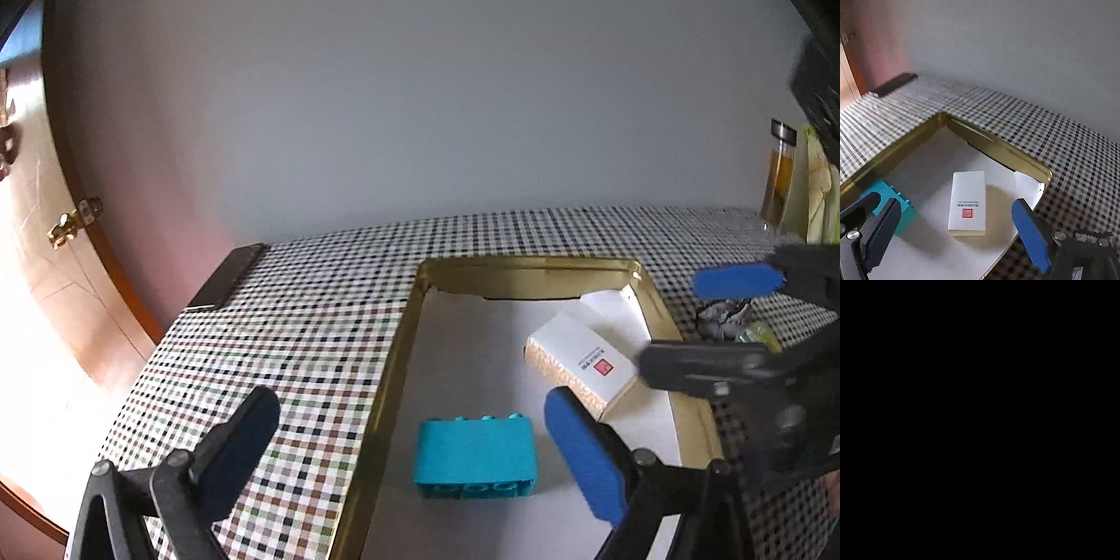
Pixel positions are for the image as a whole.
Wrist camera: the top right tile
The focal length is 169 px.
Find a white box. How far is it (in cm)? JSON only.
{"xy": [967, 202], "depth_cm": 18.9}
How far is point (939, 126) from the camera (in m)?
0.292
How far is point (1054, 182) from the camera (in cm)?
22.8
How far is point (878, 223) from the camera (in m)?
0.079
